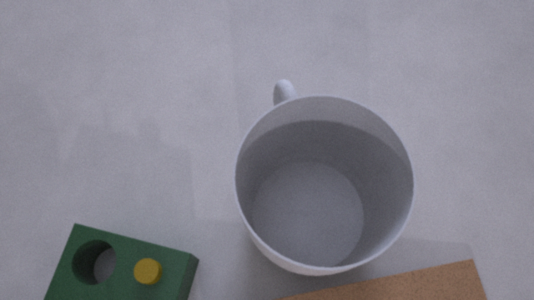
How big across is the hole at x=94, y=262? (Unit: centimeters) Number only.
3
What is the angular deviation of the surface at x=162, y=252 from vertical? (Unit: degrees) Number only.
90
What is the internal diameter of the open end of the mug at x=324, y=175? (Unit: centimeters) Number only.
9
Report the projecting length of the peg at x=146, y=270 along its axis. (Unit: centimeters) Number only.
1
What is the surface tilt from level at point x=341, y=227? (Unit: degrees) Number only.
0
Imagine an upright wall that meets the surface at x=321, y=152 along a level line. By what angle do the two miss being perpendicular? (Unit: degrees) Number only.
83
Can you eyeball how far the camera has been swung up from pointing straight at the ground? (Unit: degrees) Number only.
20
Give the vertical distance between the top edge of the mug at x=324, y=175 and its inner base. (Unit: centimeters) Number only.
10
